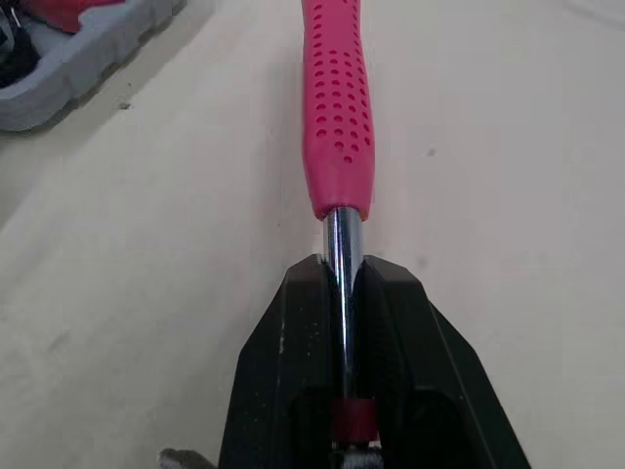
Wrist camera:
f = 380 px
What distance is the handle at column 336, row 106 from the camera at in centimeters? 11.1
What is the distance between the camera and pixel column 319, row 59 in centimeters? 11.7
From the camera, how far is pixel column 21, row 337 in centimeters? 10.8
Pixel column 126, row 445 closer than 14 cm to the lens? yep
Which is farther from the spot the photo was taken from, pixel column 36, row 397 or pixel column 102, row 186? pixel column 102, row 186
